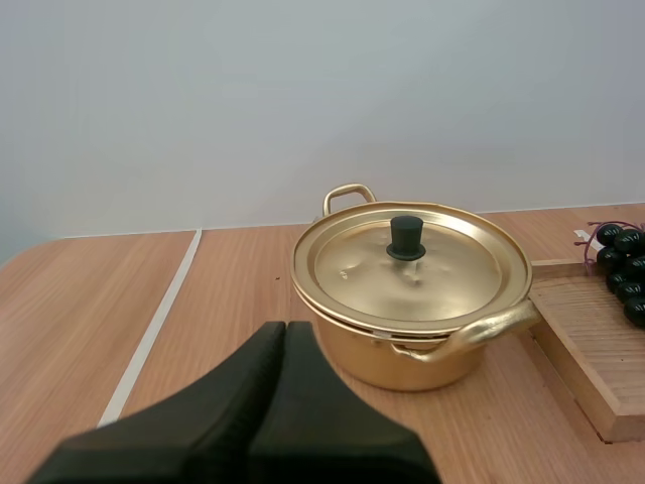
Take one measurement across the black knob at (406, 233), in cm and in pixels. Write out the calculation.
Actual span: about 3.3 cm
Opposite edges: (406, 215), (406, 260)
Span in the image = 260 - 215 = 45 px
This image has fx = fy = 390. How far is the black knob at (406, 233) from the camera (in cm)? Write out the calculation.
Depth = focal length * actual span / span in the image = 390 * 3.3 / 45 = 28.6 cm
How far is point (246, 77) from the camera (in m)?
0.41
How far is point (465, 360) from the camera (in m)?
0.25
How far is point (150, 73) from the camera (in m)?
0.40
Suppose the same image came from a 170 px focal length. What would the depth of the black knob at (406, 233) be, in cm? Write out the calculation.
Depth = focal length * actual span / span in the image = 170 * 3.3 / 45 = 12.5 cm
